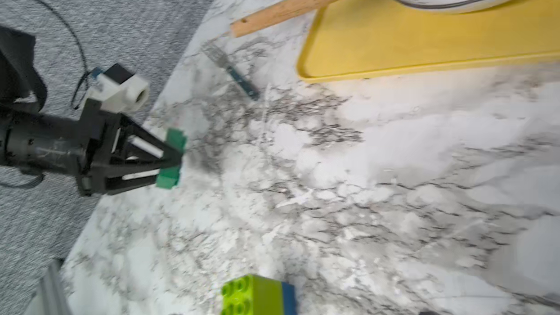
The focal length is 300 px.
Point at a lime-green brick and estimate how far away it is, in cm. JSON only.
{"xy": [252, 309], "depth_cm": 22.3}
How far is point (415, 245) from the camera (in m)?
0.229
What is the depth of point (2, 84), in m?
0.262
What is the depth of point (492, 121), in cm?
23.3
